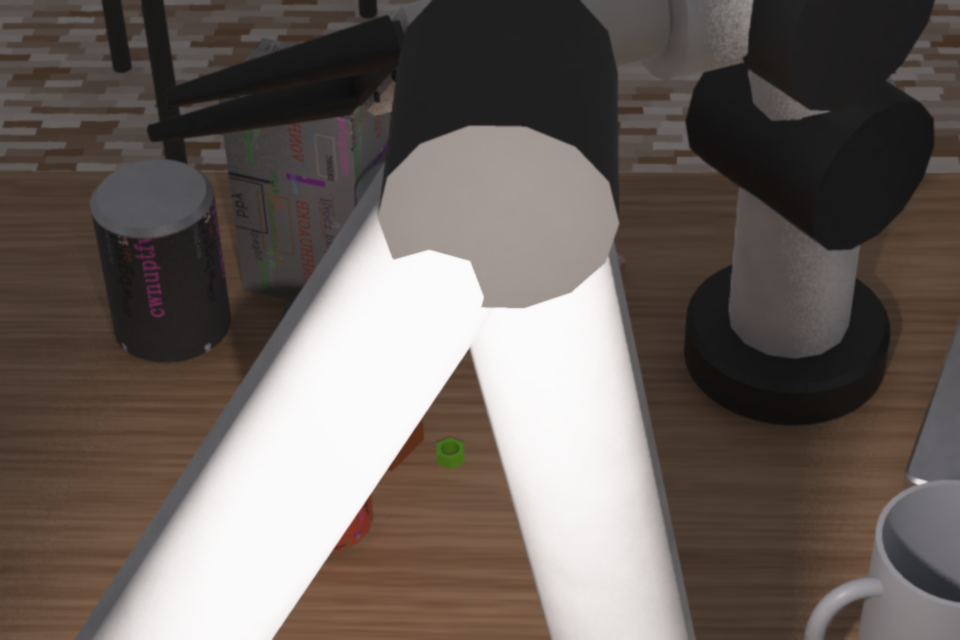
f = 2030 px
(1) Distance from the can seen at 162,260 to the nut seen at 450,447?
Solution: Approximately 0.20 metres.
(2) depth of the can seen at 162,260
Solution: Approximately 1.21 metres.
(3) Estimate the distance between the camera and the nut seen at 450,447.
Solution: Approximately 1.20 metres.
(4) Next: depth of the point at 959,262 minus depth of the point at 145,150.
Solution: Approximately -1.51 metres.
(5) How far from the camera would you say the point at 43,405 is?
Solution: Approximately 1.24 metres.
